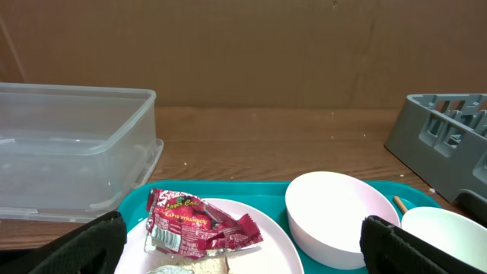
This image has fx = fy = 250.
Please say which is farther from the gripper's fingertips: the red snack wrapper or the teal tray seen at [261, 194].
the teal tray
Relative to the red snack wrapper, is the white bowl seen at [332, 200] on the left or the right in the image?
right
